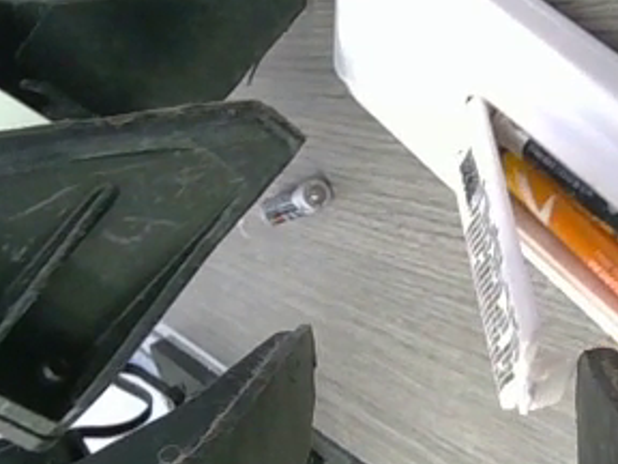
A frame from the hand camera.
Which is closest to the camera between pixel column 20, row 157 and pixel column 464, row 306?
Answer: Pixel column 20, row 157.
How far from pixel column 477, row 402 is pixel column 194, row 301? Give it in inches.
Answer: 10 inches.
In terms of distance from the camera, by what margin does pixel column 194, row 301 exceed pixel column 322, row 13? Give it in inches.
Answer: 9 inches.
